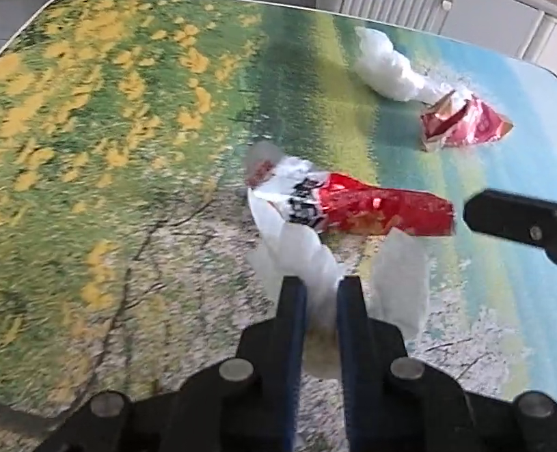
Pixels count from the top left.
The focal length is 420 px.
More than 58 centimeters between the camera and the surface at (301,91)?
nope
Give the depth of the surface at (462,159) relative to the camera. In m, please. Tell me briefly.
Looking through the camera, the surface at (462,159) is about 0.271 meters away.
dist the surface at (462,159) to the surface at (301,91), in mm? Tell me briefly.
The surface at (462,159) and the surface at (301,91) are 125 millimeters apart.
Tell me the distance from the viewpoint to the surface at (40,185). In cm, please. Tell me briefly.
From where the picture was taken, the surface at (40,185) is about 21.0 centimeters away.
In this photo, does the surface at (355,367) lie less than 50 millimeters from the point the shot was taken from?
nope
